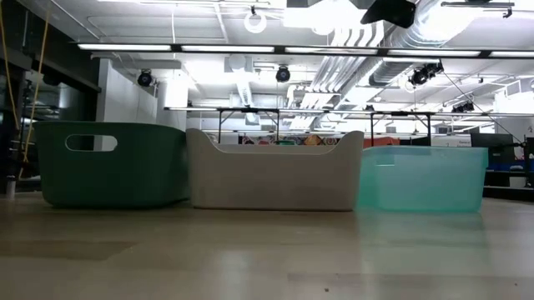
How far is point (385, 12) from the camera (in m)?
0.405
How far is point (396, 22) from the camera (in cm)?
46.1
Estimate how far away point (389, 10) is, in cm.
40.4
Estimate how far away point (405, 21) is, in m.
0.458
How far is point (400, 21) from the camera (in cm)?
46.1
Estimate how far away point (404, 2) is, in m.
0.405
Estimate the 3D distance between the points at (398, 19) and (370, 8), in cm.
8.0
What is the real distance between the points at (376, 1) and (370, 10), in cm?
2.3
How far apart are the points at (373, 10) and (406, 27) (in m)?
0.082
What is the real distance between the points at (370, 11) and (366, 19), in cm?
1.8
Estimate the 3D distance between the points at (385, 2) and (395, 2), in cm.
1.4
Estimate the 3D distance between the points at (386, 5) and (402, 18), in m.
0.072
